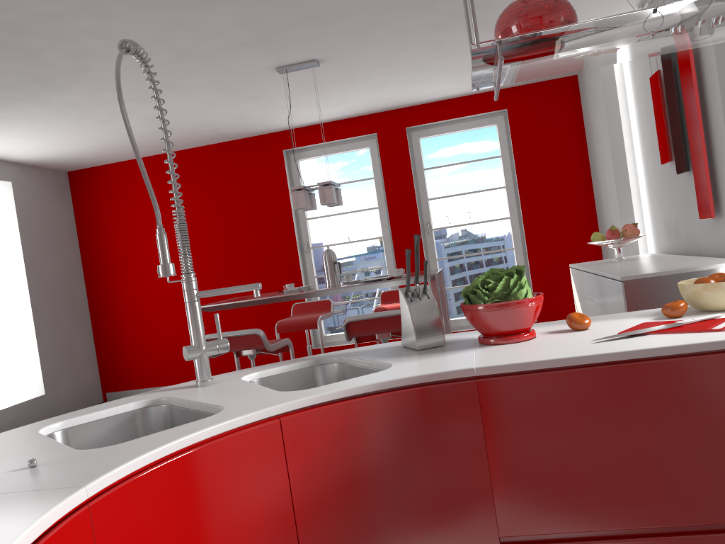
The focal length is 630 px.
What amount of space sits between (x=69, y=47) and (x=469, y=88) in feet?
11.7

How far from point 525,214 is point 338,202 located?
2.38 meters

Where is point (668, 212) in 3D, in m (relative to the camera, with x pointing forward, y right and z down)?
(4.50, 2.19, -0.43)

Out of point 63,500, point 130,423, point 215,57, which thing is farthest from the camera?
point 215,57

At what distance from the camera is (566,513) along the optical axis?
141 centimetres

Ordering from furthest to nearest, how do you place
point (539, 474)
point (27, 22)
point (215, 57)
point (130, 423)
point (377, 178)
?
point (377, 178)
point (215, 57)
point (27, 22)
point (130, 423)
point (539, 474)

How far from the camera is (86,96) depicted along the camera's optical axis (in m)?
4.50

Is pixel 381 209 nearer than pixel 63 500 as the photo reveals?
No

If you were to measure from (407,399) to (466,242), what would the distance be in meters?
5.06

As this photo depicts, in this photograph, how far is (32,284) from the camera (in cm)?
620

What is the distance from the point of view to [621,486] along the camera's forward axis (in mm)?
1388

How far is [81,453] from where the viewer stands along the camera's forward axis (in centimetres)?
117

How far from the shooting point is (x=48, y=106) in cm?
460

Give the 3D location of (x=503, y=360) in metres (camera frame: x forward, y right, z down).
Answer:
(1.46, 0.33, 0.21)

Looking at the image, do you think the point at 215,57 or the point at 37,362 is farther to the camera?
the point at 37,362

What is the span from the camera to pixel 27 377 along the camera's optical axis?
20.3ft

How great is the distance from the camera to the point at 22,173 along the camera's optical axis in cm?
629

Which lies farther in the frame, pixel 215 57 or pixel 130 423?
pixel 215 57

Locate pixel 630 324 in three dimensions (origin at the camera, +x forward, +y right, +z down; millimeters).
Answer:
(1713, 731, 142)

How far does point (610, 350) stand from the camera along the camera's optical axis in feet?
4.58

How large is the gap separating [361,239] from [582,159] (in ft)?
7.58

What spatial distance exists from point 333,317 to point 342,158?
1.68 metres

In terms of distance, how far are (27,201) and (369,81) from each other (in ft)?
12.1
